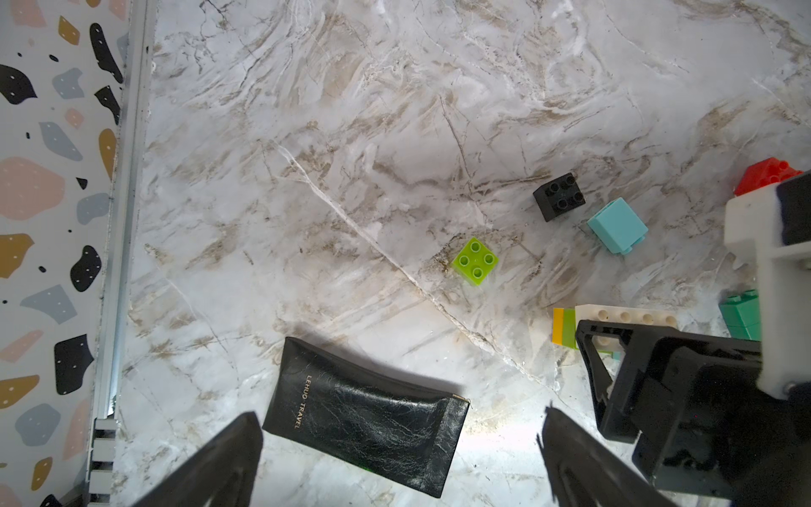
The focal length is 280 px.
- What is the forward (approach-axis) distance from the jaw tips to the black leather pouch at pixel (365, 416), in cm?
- 10.6 cm
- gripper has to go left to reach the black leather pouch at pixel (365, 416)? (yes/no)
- Yes
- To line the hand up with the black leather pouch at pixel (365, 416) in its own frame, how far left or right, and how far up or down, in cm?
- 3.1 cm to the left and 13.9 cm down
